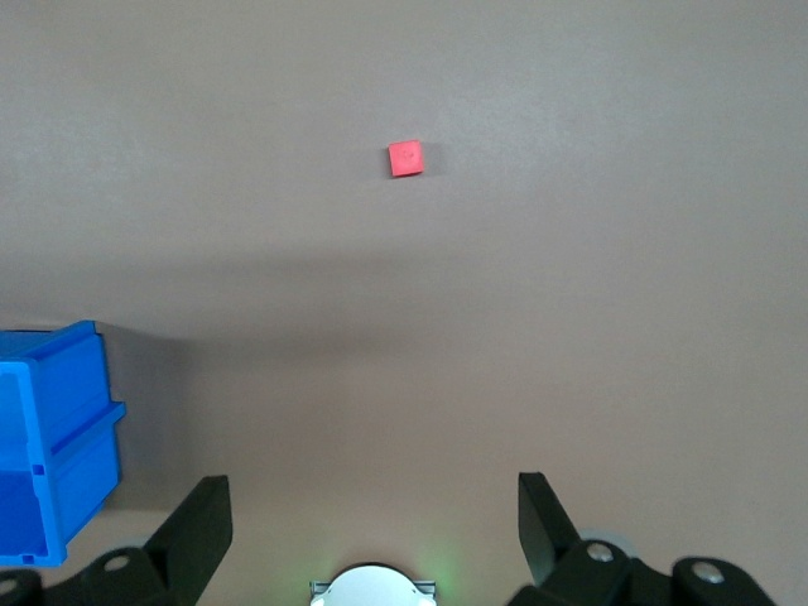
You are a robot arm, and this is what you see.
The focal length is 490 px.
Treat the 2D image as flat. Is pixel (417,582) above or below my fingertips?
Below

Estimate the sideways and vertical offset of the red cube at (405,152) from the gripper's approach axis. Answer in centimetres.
Right by 1.3 cm; up by 18.5 cm

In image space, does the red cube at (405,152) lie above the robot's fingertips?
Yes

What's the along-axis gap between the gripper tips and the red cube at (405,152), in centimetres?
Around 40.5 cm

